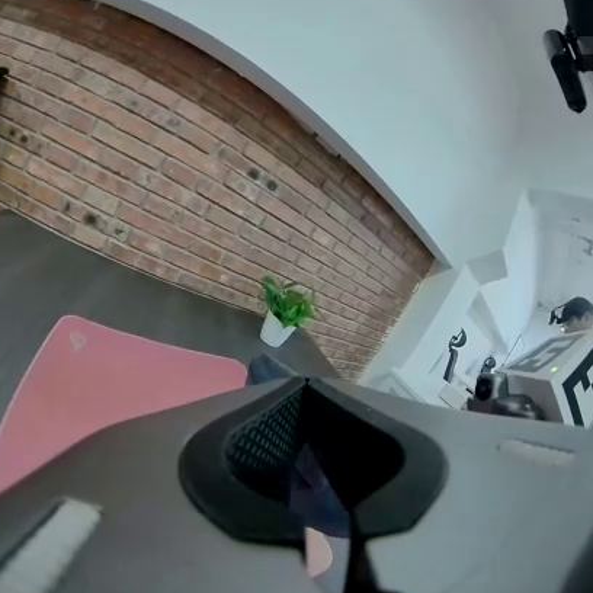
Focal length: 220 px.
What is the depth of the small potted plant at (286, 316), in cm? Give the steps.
Real span ≈ 18.0 cm
Edge pixels: (286, 339), (288, 283)
Span in pixels = sqrt((288 - 286)^2 + (339 - 283)^2) = 56 px
Distance = focal length * real span / span in pixels = 220 * 18.0 / 56 = 70.7 cm
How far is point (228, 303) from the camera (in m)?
0.78
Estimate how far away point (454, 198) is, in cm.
93.4
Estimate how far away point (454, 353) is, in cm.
164.4
